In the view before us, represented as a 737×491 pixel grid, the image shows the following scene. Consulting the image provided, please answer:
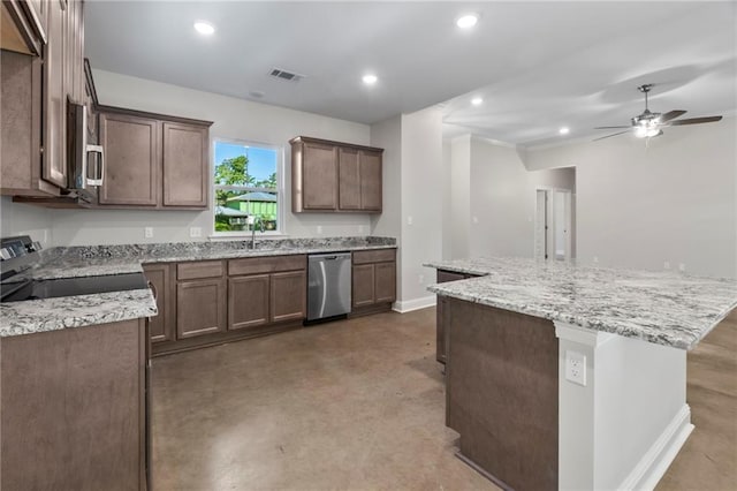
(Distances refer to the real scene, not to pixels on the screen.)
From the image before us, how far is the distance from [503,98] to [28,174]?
194 inches

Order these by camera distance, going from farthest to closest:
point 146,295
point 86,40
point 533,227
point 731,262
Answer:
1. point 533,227
2. point 731,262
3. point 86,40
4. point 146,295

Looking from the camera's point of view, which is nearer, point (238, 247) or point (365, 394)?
point (365, 394)

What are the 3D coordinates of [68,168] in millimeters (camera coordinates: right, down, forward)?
(-1348, -344, 1578)

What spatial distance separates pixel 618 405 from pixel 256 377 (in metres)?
2.42

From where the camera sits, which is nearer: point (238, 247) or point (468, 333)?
point (468, 333)

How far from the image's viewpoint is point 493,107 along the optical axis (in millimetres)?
5121

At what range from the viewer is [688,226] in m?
5.95

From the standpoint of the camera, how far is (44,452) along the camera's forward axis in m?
1.17

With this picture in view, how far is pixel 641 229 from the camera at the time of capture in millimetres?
6453

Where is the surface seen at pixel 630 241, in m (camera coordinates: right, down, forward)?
(4.92, -0.08, 6.60)

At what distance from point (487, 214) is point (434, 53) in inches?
183

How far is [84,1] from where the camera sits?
2.31 meters

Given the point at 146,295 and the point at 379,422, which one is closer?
the point at 146,295

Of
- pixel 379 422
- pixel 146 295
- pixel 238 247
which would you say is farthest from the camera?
pixel 238 247

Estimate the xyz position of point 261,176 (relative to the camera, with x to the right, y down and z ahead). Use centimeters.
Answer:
(-137, -88, 452)

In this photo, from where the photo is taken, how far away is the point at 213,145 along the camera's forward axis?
413 centimetres

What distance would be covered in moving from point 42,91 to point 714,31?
188 inches

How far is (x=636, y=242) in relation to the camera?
6535 mm

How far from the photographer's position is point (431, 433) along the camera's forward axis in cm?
207

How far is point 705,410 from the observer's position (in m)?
2.30

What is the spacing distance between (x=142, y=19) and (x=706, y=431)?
15.2 ft

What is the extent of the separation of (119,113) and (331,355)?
9.76ft
